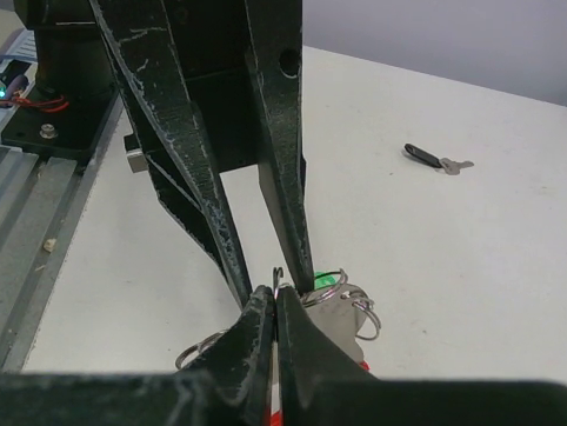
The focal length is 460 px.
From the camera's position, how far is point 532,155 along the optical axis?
589mm

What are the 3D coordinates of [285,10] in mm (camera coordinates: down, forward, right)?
(-66, 154, 1)

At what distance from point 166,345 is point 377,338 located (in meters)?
0.141

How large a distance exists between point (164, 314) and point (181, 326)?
1.4 centimetres

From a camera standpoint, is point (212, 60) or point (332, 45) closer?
point (212, 60)

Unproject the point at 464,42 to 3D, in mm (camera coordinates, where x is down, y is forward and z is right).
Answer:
(-270, 744, 287)

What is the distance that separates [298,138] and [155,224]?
0.208 meters

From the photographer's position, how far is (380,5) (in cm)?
69.9

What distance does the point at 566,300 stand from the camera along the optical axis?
1.281ft

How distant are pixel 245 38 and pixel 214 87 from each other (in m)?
0.029

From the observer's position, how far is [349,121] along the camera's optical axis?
0.536 meters

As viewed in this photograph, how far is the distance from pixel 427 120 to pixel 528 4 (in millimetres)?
299

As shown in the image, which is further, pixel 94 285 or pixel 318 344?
pixel 94 285

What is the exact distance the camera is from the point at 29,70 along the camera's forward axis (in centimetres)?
45.3

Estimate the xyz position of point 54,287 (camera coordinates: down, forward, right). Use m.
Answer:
(0.046, 0.279, -0.142)

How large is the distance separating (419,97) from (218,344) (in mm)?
610

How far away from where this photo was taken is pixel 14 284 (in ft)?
0.910

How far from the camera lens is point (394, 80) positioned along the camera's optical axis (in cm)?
66.0

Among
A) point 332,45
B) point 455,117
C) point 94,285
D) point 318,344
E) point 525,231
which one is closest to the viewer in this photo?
point 318,344

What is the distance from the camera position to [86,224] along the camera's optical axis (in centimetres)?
32.4

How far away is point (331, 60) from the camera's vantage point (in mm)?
659

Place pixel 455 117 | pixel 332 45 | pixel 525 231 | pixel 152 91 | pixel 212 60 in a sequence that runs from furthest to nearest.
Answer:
pixel 332 45, pixel 455 117, pixel 525 231, pixel 212 60, pixel 152 91

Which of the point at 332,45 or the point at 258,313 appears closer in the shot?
the point at 258,313
